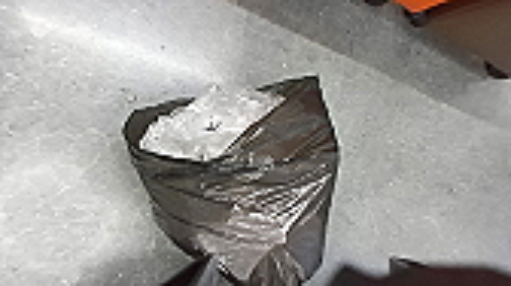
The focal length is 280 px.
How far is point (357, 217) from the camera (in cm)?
74.6
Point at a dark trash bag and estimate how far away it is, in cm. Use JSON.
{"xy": [241, 202], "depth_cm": 34.7}
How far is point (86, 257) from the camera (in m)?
0.47
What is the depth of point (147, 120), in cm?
39.3
